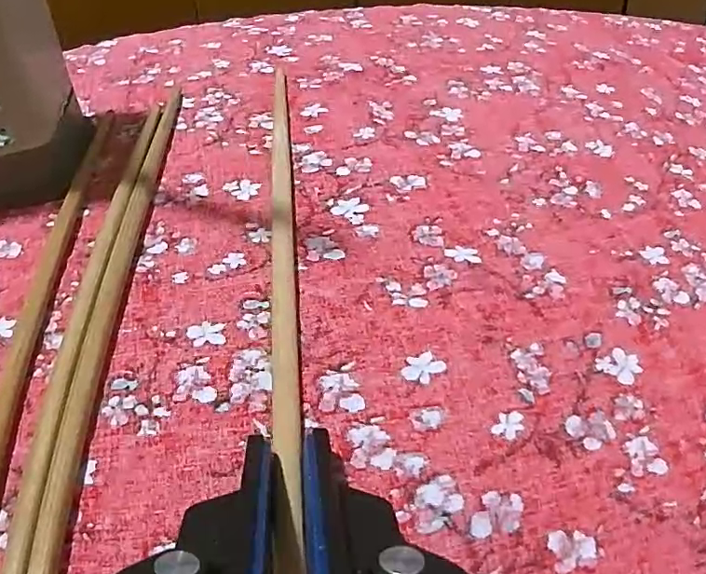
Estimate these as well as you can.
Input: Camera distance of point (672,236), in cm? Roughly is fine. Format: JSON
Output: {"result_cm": 18}
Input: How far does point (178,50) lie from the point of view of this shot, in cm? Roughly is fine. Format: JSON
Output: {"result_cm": 28}
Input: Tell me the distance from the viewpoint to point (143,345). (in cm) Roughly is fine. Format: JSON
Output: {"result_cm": 15}
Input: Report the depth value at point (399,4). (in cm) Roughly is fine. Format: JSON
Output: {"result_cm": 128}
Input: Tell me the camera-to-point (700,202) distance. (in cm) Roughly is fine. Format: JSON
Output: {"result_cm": 20}
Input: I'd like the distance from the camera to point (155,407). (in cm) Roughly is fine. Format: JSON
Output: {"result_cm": 14}
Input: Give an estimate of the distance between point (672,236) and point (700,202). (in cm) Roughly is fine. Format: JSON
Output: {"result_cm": 3}
